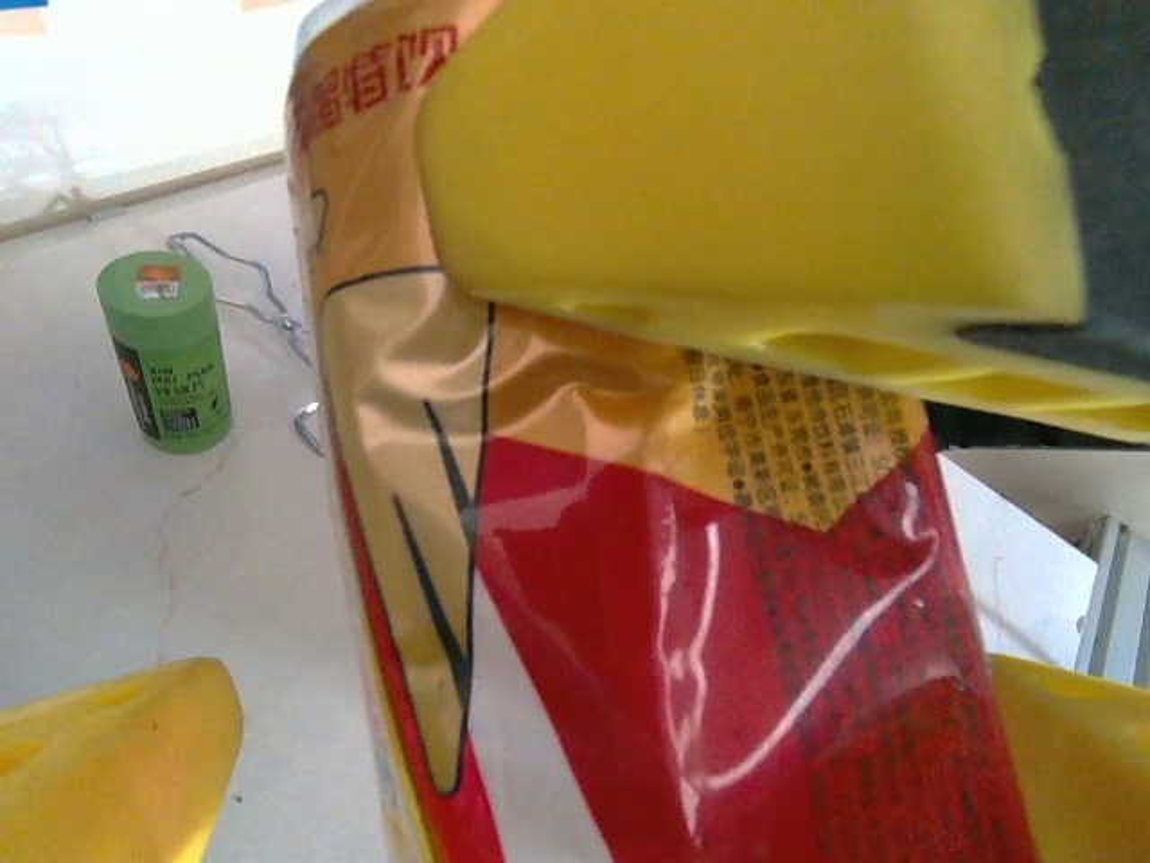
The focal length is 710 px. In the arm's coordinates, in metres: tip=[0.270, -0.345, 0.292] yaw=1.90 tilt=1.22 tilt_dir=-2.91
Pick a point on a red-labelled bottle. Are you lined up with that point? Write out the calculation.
Red-labelled bottle: at (719, 596)
Spot straight below the gripper: (587, 693)
Gap right in the picture ≈ -0.004 m
Gap up in the picture ≈ -0.012 m, ignoring height (the point only appears above the landing spot because of the viewpoint)
Picture right, in the arm's axes = (cos(yaw), sin(yaw)) = (cos(1.90), sin(1.90)) = (-0.323, 0.946)
Picture up, in the arm's axes = (-sin(yaw), cos(yaw)) = (-0.946, -0.323)
Move = gap right × picture right + gap up × picture up = -0.004 × (-0.323, 0.946) + (-0.012) × (-0.946, -0.323) = (0.013, 0.000) m
Target = tip + move = (0.270, -0.345) + (0.013, 0.000) = (0.283, -0.345) m
Distance to move = √(0.013² + 0.000²) = 0.013 m
Lined up (within 0.02 m)? 0.013 < 0.02, so yes
